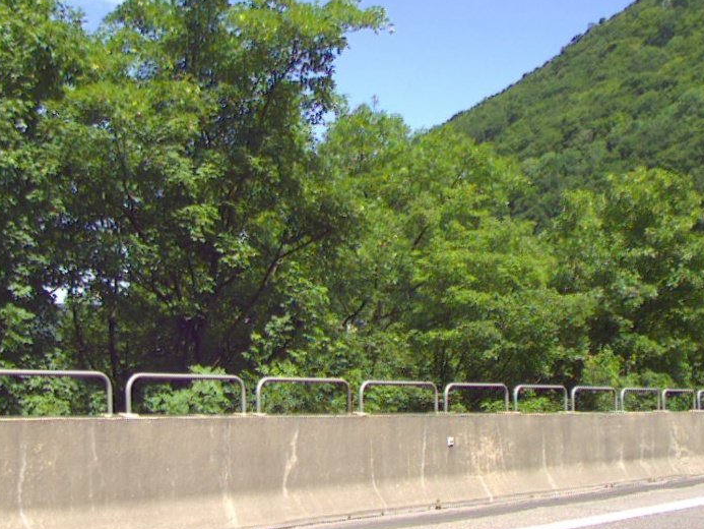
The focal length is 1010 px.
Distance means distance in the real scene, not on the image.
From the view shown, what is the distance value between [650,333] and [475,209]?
800 centimetres

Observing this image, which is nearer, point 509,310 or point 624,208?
point 509,310

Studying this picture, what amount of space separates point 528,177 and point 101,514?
23157 mm

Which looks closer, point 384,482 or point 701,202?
point 384,482

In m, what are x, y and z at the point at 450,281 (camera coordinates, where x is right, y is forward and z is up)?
(2.44, 27.32, -0.47)

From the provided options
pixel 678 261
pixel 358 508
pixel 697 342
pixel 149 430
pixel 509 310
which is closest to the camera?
pixel 149 430

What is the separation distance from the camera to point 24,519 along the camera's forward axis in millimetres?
8202

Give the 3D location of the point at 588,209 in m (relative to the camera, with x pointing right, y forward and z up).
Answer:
(7.49, 35.74, 1.62)

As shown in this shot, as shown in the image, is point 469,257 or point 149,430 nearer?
point 149,430

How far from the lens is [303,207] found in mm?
20035

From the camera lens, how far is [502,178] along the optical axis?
2963 centimetres

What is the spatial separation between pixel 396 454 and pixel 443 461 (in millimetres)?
1030

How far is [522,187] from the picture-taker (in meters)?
30.5

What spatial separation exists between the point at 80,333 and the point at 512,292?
14780 millimetres

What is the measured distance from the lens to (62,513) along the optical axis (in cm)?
855

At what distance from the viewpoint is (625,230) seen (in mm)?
34158

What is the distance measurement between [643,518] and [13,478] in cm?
780

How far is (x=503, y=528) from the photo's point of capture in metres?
11.3

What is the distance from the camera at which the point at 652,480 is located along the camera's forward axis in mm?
17874

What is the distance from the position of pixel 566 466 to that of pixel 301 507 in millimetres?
6351

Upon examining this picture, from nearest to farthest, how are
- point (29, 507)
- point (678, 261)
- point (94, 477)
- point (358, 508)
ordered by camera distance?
point (29, 507), point (94, 477), point (358, 508), point (678, 261)

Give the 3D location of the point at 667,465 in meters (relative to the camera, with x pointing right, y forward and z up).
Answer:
(5.52, 19.24, -3.49)

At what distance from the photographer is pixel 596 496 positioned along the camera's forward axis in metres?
15.2
